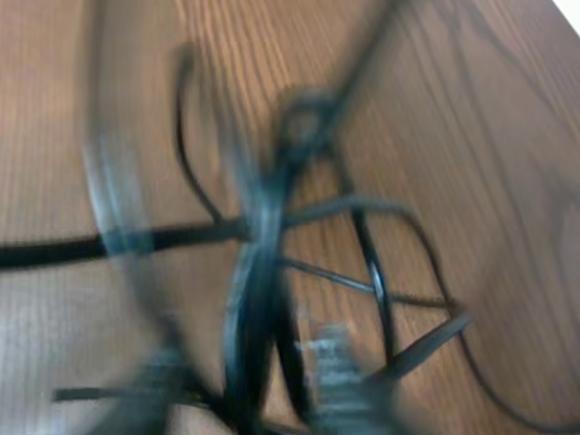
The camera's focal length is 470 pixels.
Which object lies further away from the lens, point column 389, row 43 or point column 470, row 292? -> Point column 389, row 43.
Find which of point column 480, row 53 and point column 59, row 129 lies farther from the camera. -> Point column 480, row 53.
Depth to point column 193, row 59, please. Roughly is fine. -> Roughly 39 centimetres.
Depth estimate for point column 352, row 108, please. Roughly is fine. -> Roughly 39 centimetres.
